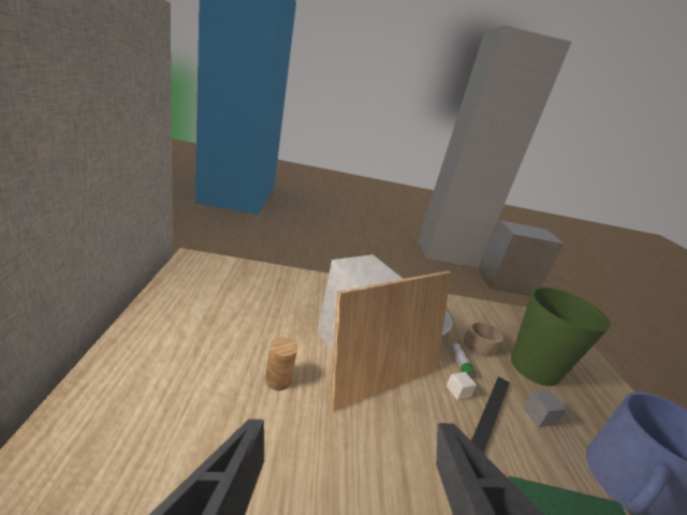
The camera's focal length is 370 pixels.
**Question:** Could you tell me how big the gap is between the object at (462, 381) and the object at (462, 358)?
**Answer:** 0.01 m

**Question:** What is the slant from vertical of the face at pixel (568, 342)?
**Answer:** 8°

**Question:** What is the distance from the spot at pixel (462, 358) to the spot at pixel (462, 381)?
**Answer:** 0.05 m

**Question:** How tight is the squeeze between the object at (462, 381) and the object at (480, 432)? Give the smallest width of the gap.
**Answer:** 0.02 m

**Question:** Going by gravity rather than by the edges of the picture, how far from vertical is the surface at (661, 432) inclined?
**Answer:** 0°

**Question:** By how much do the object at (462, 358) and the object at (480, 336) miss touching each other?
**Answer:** 0.02 m

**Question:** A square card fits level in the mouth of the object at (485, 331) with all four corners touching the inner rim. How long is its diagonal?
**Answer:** 0.04 m

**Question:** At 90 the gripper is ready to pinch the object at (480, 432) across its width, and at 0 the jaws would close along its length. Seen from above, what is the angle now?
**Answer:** 57°

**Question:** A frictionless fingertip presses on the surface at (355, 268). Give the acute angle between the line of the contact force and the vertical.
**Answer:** 0°

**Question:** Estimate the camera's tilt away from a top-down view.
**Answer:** 64°

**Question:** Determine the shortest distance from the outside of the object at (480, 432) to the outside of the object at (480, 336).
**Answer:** 0.04 m

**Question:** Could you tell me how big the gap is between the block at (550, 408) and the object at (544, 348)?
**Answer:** 0.04 m

